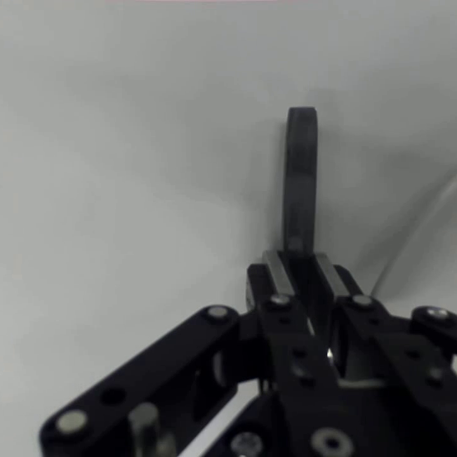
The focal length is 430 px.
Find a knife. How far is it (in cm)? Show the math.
Pixel: (300, 177)
Edge pixels: (297, 252), (302, 107)
Apparent size = √((302 − 297)² + (252 − 107)²) = 145 px
Actual size ≈ 5.2 cm
Depth = focal length × actual size ÷ apparent size = 430 × 5.2 ÷ 145 = 15.4 cm
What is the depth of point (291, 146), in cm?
15.4
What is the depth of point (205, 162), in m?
0.164
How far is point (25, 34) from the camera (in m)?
0.156
